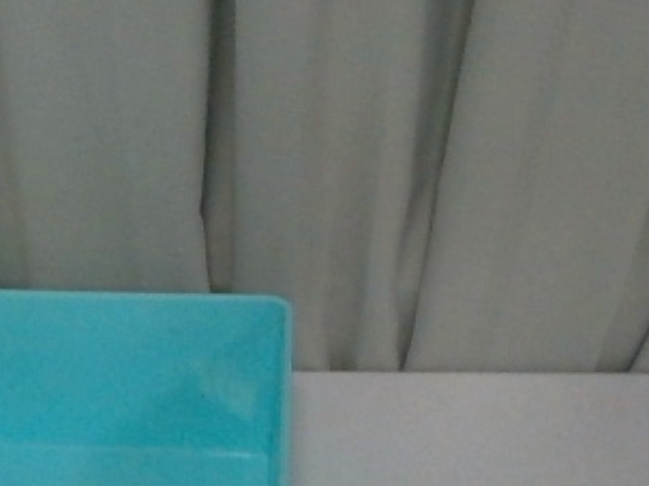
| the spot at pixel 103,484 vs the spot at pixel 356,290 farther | the spot at pixel 356,290 |
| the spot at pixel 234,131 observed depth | 47.3 centimeters |
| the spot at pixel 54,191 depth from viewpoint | 47.4 centimeters |
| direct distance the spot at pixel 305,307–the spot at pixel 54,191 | 16.7 centimeters |
